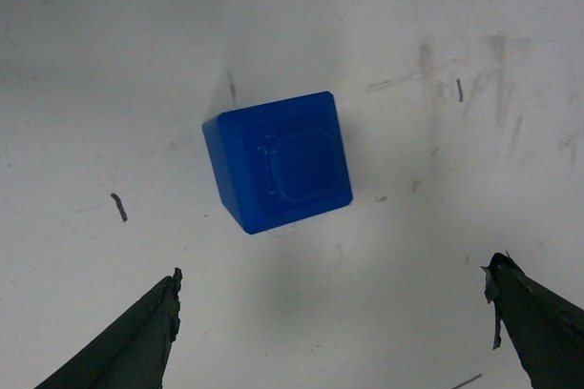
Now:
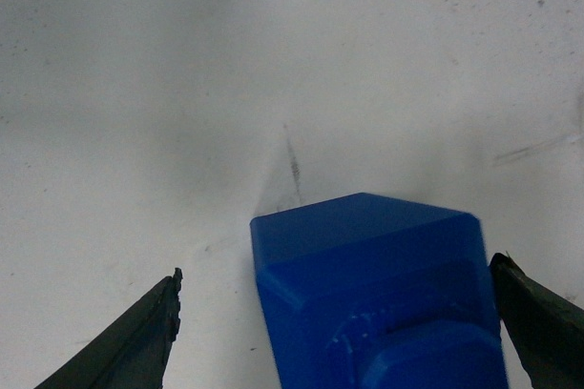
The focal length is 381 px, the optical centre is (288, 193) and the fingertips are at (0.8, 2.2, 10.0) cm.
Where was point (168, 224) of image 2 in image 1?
[143, 126]
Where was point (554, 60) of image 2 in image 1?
[406, 22]
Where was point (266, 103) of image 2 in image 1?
[211, 41]
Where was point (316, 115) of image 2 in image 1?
[246, 52]
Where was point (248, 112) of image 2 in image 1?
[199, 48]
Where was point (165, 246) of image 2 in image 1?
[141, 142]
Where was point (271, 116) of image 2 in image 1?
[215, 51]
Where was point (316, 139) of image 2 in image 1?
[247, 69]
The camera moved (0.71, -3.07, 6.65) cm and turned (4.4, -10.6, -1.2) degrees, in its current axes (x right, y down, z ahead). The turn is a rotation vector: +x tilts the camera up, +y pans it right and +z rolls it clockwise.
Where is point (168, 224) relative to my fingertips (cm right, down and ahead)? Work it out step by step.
Same point in image 1: (143, 126)
Lens distortion: small
Corrected for the turn = (143, 126) rotated by (-4.4, 10.6, 1.2) degrees = (221, 156)
Disparity in y = 156 − 224 = -68 px
Pixels from centre = 156 − 193 = -37 px
Depth = (focal length × move down − pixels from centre × move ahead) / disparity = (381 × (-3.07) − (-37) × 6.65) / (-68) = (-1169.67 − (-246.05)) / (-68) = -923.62 / (-68) = 13.6 cm
Right of the camera = (x − centre x) × depth / focal length = (168 − 288) × 13.6 / 381 = -4.3 cm
Down from the camera = (y − centre y) × depth / focal length = (224 − 193) × 13.6 / 381 = 1.1 cm
Offset = (right, down, depth) − fingertips = (-4.3, 1.1, 13.6) − (0.8, 2.2, 10.0) = (-5.1, -1.1, 3.6) cm
Would closing now pinch that exact spot? no
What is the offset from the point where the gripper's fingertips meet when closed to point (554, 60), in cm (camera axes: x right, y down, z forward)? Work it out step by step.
Same point in image 1: (406, 22)
Lens distortion: small
Corrected for the turn = (406, 22) rotated by (-4.4, 10.6, 1.2) degrees = (487, 48)
Disparity in x = 487 − 554 = -67 px
Pixels from centre = 487 − 288 = 199 px
Depth = (focal length × move right − pixels from centre × move ahead) / disparity = (381 × 0.71 − 199 × 6.65) / (-67) = (270.51 − 1323.35) / (-67) = -1052.84 / (-67) = 15.7 cm
Right of the camera ≈ 11.1 cm
Down from the camera ≈ -5.6 cm
Offset = (right, down, depth) − fingertips = (11.1, -5.6, 15.7) − (0.8, 2.2, 10.0) = (10.3, -7.8, 5.7) cm
Would closing now pinch that exact spot? no
